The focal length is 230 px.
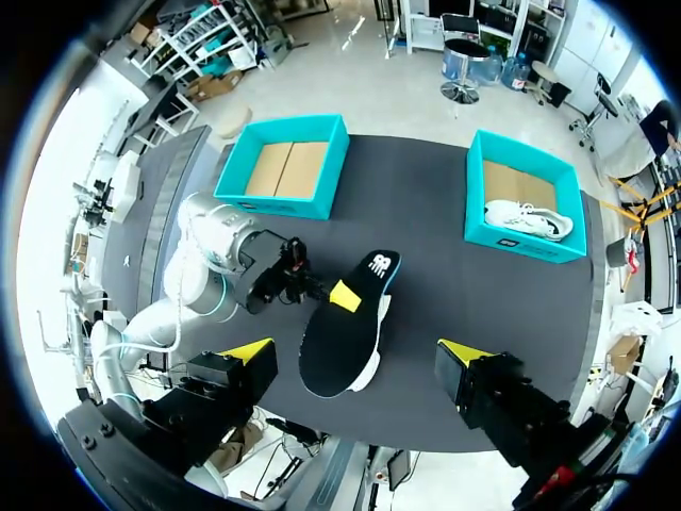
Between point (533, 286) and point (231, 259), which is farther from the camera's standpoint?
point (533, 286)

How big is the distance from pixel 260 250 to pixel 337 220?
0.38m

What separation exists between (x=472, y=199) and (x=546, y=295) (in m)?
0.39

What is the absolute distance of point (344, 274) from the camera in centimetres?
61.7

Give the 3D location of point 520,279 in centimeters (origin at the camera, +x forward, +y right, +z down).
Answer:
(52.6, 47.7, 5.1)

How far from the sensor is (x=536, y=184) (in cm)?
54.6

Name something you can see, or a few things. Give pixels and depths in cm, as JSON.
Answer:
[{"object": "insole", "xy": [335, 357], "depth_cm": 23.8}]

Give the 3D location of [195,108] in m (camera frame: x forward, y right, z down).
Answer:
(2.086, -2.452, -2.330)

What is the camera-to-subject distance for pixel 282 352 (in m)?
0.61

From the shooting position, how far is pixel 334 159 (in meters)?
0.59

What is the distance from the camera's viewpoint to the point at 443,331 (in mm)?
548

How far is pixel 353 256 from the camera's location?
0.62m

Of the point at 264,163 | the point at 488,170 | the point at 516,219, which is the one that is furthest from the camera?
the point at 264,163

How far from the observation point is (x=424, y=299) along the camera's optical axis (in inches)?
22.45

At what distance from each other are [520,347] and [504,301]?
0.516 ft

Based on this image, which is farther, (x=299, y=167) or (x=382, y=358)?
(x=299, y=167)

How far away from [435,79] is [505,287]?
2.23 m

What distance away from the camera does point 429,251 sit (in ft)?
1.92
